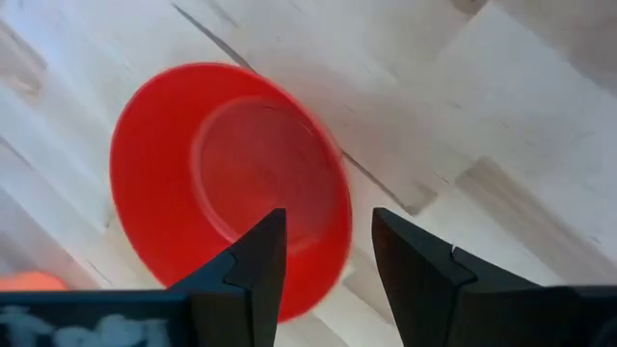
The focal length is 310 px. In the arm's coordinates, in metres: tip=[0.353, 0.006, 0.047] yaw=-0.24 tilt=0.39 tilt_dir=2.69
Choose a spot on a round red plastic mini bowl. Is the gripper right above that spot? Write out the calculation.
Round red plastic mini bowl: at (226, 154)
Going straight down, the gripper lands at: (368, 182)
Gap right in the image: about -0.080 m
Gap up in the image: about 0.009 m
Image right, in the arm's axes = (cos(yaw), sin(yaw)) = (cos(-0.24), sin(-0.24)) = (0.971, -0.238)
Image up, in the arm's axes = (-sin(yaw), cos(yaw)) = (0.238, 0.971)
Move = gap right * image right + gap up * image up = -0.080 * (0.971, -0.238) + 0.009 * (0.238, 0.971) = (-0.076, 0.028) m
New position = tip + move = (0.353, 0.006) + (-0.076, 0.028) = (0.277, 0.034) m
Distance to move = sqrt((-0.076)^2 + 0.028^2) = 0.081 m
Lined up (within 0.02 m)? 0.081 >= 0.02, so no
